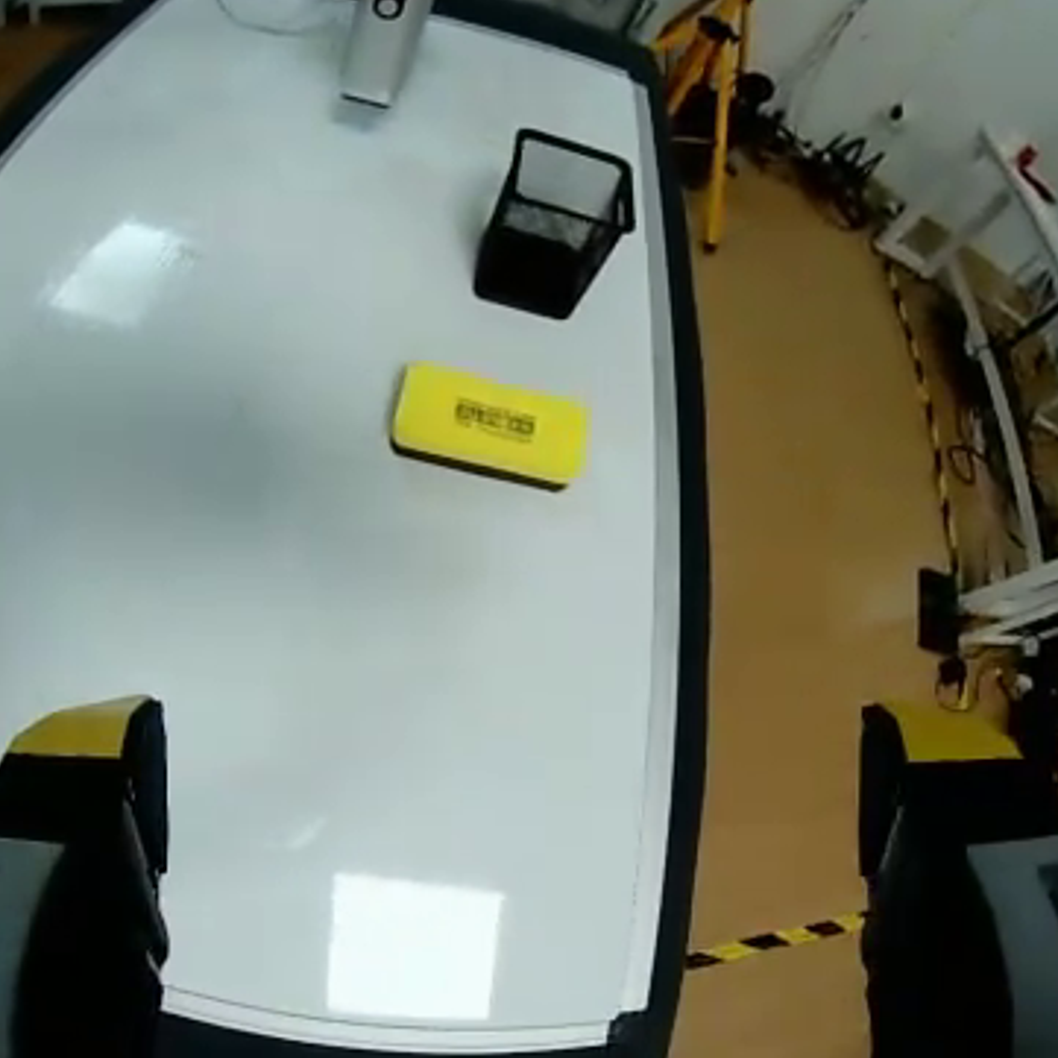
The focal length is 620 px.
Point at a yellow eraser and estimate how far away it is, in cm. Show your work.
Pixel: (455, 417)
Opposite edges: (399, 404), (584, 452)
Span in pixels = sqrt((584 - 399)**2 + (452 - 404)**2) = 191 px
Physical span ~ 10.8 cm
Distance = focal length * physical span / span in pixels = 620 * 10.8 / 191 = 35.1 cm
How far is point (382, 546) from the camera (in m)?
0.325
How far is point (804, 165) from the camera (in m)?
2.266
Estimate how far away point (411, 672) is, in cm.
30.0
